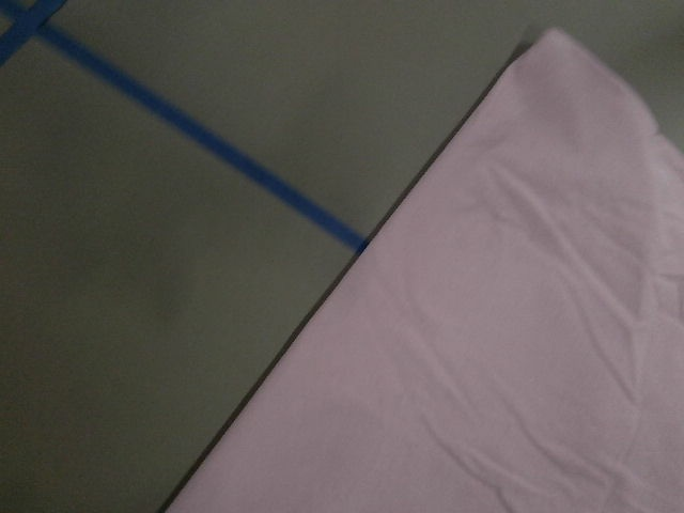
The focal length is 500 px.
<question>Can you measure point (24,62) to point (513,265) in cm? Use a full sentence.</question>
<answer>The estimated distance from point (513,265) to point (24,62) is 29.2 centimetres.</answer>
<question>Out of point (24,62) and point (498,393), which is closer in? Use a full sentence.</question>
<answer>Looking at point (24,62) and point (498,393), the camera sits closer to point (24,62).</answer>
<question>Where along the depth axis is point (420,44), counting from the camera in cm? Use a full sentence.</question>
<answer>Along the camera's viewing axis, point (420,44) is 31.5 centimetres out.</answer>
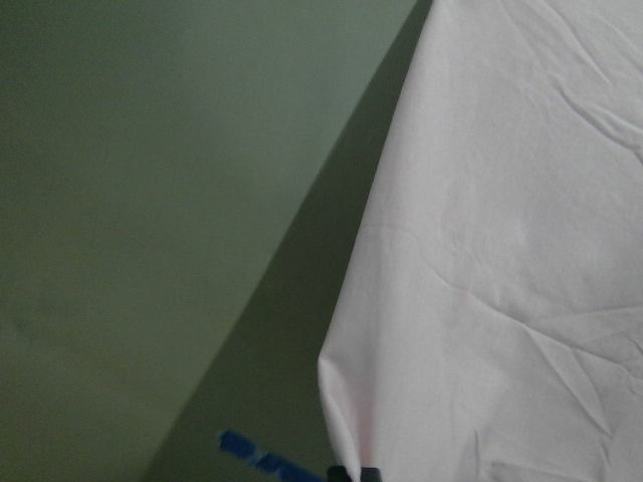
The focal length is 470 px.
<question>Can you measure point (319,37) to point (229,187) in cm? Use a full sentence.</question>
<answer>The estimated distance from point (229,187) to point (319,37) is 9.0 centimetres.</answer>
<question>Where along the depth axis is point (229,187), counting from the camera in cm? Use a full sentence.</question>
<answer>Along the camera's viewing axis, point (229,187) is 23.8 centimetres out.</answer>
